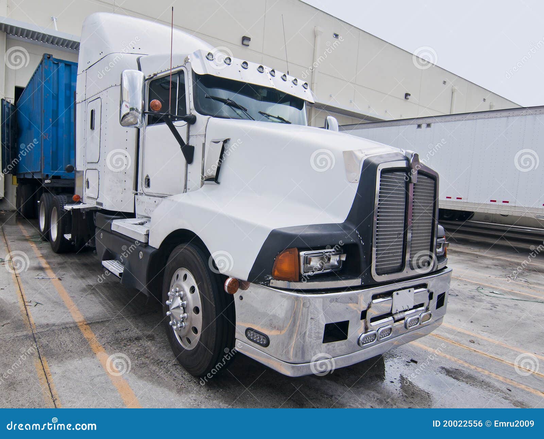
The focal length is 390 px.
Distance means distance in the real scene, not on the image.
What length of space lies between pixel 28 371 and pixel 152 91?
2.99 meters

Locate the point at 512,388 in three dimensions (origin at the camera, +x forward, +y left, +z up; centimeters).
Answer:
(352, -217, -152)

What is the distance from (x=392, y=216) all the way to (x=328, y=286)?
2.58 ft

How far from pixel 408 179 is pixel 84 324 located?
3.73 m

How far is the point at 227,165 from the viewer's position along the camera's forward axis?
335cm

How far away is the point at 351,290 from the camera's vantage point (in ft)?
8.63

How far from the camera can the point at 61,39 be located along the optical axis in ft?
41.4

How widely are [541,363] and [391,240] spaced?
2607 millimetres

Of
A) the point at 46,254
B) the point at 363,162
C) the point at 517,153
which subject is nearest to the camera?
the point at 363,162

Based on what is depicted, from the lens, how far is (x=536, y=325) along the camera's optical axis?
5266mm

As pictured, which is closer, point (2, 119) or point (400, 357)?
point (400, 357)

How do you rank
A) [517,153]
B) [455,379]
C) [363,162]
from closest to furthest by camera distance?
[363,162], [455,379], [517,153]

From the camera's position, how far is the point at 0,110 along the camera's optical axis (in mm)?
12039

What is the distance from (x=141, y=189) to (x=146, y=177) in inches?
8.6

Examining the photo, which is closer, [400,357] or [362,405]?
[362,405]

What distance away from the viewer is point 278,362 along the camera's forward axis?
2498 millimetres

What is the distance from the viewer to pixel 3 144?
12.1 m

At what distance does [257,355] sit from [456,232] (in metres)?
14.8

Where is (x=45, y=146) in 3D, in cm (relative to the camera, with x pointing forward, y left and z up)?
(811, 472, 151)

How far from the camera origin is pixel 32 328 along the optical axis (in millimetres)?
4137

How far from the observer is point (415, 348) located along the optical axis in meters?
4.27

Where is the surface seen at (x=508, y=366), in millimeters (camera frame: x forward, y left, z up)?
(3975, -2410, -1494)
